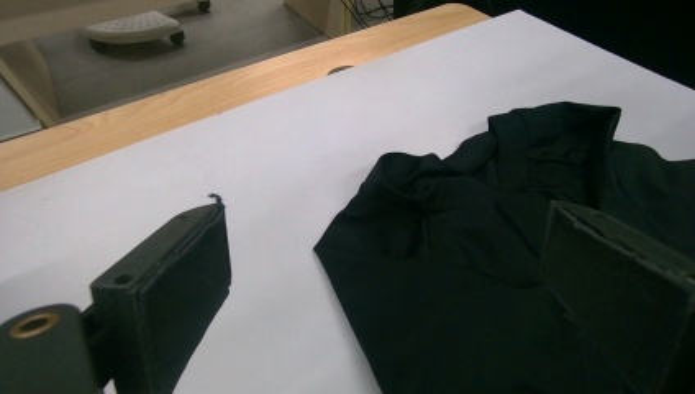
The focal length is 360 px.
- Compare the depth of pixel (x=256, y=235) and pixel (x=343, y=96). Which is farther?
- pixel (x=343, y=96)
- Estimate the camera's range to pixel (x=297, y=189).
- 0.260 m
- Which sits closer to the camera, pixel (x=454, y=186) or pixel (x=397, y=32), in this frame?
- pixel (x=454, y=186)
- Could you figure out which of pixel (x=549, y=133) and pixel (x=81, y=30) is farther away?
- pixel (x=81, y=30)
